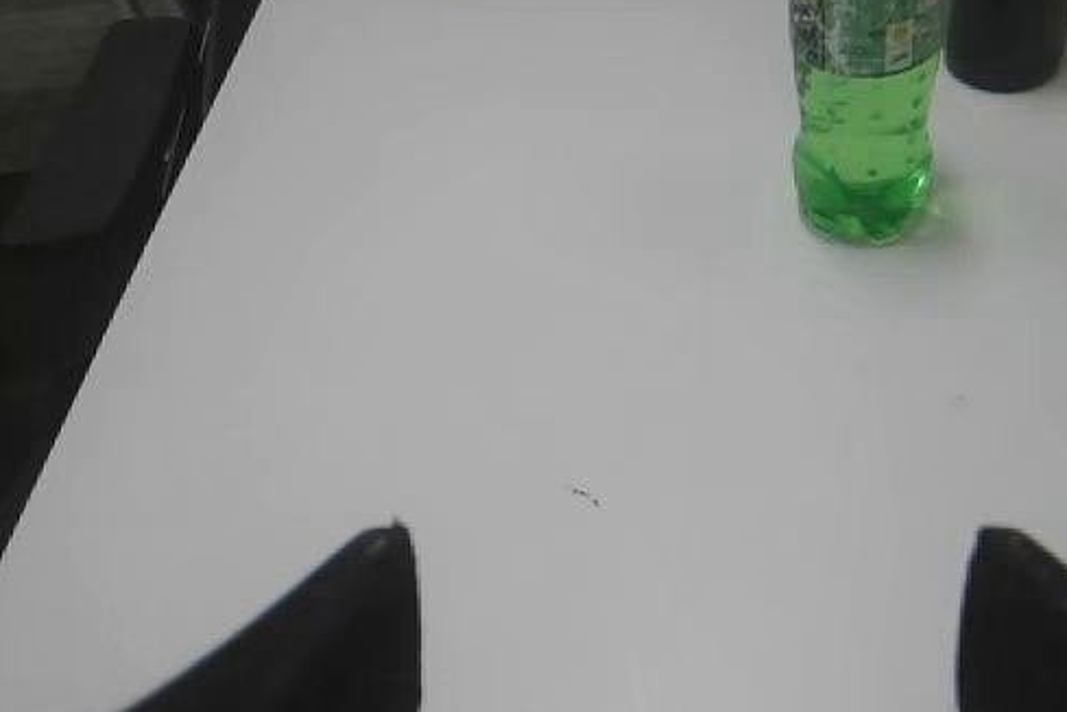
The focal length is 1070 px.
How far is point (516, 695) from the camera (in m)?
0.359
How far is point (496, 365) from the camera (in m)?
0.452
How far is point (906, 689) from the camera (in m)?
0.350
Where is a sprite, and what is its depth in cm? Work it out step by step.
Location: (873, 36)
Edge pixels: (790, 38), (945, 38)
Size in the image = 945 - 790 = 155 px
True size ~ 5.7 cm
Distance = focal length * true size / size in the image = 1070 * 5.7 / 155 = 39.3 cm
